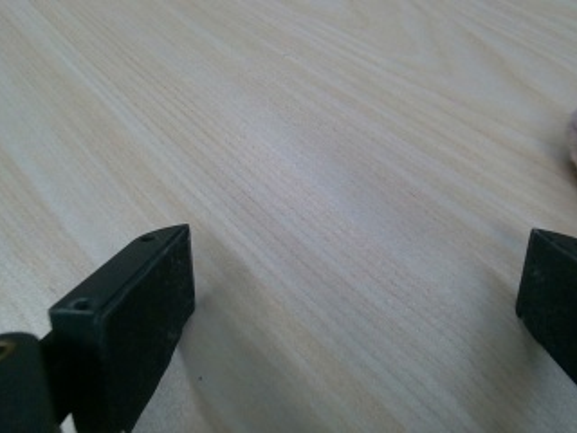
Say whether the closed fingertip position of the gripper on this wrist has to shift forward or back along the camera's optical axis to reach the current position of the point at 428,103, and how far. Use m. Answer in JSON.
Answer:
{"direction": "forward", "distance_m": 0.019}

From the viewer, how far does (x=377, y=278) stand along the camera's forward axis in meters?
0.103

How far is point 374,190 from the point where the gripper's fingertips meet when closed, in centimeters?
1.7

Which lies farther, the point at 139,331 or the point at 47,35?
the point at 47,35

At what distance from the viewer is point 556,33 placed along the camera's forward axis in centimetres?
14.4

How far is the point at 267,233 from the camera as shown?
4.38 inches

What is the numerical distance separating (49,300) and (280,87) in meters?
0.095

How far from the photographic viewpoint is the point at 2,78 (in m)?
0.149

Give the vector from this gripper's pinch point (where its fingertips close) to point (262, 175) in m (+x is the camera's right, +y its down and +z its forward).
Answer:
(-0.025, -0.019, 0.009)

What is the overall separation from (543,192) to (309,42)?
0.320 feet

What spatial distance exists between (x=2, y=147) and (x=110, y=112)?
1.38 inches

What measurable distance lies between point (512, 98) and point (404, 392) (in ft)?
0.342

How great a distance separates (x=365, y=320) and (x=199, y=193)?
6.0 centimetres

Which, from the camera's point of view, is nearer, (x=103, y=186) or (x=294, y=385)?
(x=294, y=385)

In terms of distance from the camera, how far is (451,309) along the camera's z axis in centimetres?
9.7

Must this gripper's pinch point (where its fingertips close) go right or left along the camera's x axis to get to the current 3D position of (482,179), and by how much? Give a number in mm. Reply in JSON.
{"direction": "right", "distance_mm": 42}

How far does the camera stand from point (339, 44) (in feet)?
0.481

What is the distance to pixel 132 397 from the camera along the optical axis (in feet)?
0.216

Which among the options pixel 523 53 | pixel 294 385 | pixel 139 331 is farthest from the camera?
pixel 523 53

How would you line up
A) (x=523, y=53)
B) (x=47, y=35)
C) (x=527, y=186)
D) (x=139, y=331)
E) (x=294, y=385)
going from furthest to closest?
(x=47, y=35) → (x=523, y=53) → (x=527, y=186) → (x=294, y=385) → (x=139, y=331)

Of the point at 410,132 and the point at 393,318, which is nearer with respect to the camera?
the point at 393,318

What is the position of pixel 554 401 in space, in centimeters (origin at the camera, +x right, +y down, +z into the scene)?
(6.2, 4.3, 8.6)

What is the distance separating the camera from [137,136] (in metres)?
0.131

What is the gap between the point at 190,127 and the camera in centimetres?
13.2

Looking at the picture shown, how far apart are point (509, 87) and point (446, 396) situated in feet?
0.347

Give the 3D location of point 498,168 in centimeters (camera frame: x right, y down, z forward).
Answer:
(6.5, -1.5, 11.6)

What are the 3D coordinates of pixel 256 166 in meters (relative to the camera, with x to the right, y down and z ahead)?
(-0.009, -0.015, 0.122)
